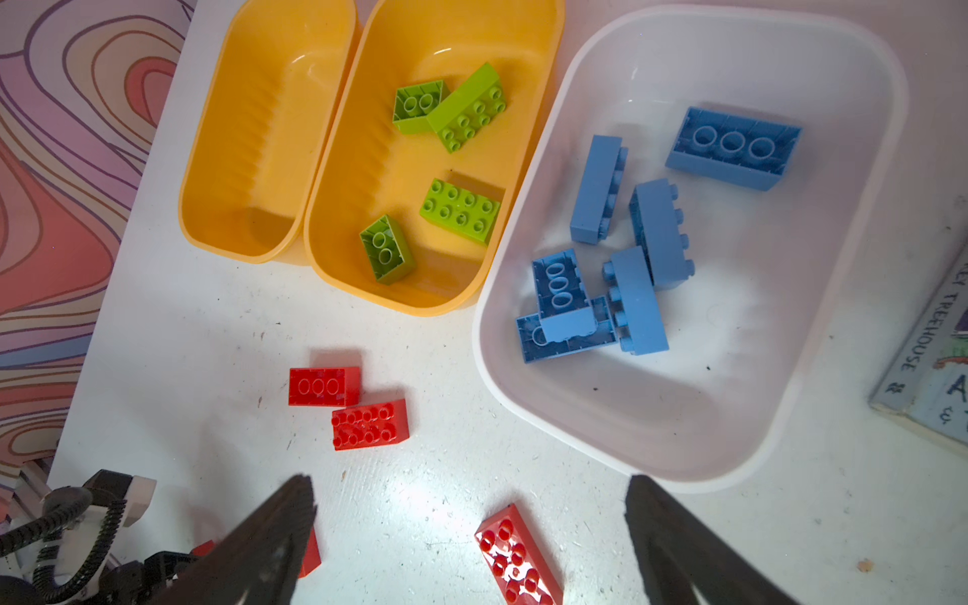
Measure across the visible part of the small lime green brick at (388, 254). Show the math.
Actual span ≈ 5.5 cm
Edges: (375, 222), (399, 279)
Apparent span = √((399 - 375)² + (279 - 222)²) = 62 px
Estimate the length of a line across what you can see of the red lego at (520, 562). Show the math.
Actual span ≈ 3.4 cm
Edges: (495, 577), (539, 552)
Apparent span = √((539 - 495)² + (577 - 552)²) = 51 px
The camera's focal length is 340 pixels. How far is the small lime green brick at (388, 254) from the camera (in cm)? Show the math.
Distance = focal length × actual span / apparent span = 340 × 5.5 / 62 = 30.2 cm
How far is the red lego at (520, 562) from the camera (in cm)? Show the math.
Distance = focal length × actual span / apparent span = 340 × 3.4 / 51 = 22.7 cm
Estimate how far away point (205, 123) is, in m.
0.338
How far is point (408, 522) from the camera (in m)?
0.284
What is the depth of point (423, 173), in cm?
31.5
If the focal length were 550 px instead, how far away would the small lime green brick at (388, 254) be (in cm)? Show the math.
Distance = focal length × actual span / apparent span = 550 × 5.5 / 62 = 48.8 cm
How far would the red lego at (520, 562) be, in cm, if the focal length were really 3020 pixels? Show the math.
Distance = focal length × actual span / apparent span = 3020 × 3.4 / 51 = 201.3 cm
